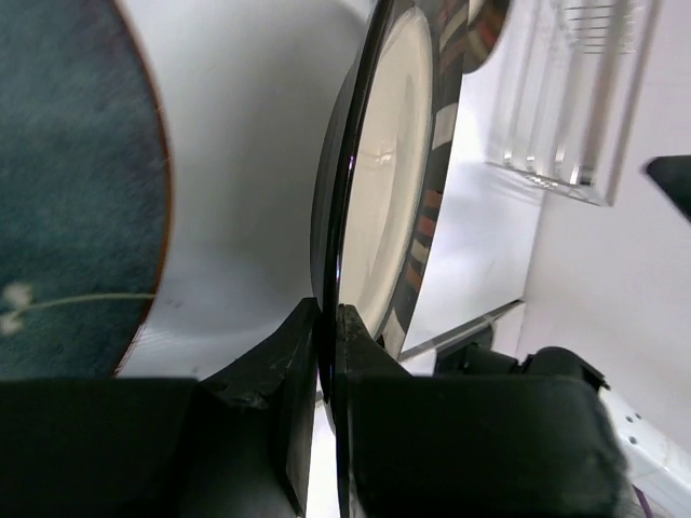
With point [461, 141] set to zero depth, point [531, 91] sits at 9.6 cm.
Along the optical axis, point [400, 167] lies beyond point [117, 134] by 9.6 cm.
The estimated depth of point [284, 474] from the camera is 6.4 cm.
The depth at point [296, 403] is 7.4 cm.
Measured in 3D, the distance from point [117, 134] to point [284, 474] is 12.8 cm.
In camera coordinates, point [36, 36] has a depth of 12.2 cm.
